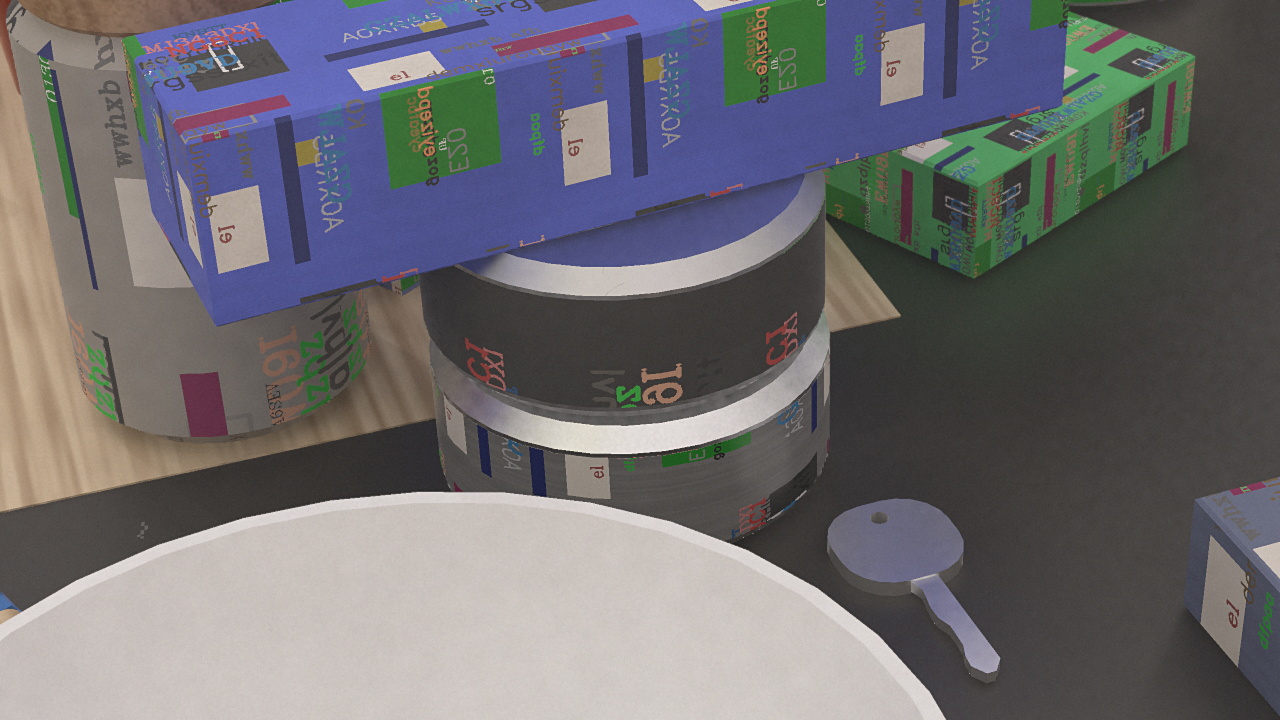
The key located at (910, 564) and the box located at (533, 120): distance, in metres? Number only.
0.120
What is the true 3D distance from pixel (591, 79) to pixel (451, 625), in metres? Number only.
0.110
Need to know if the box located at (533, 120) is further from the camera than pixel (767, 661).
yes
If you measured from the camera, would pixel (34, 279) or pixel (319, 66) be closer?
pixel (319, 66)
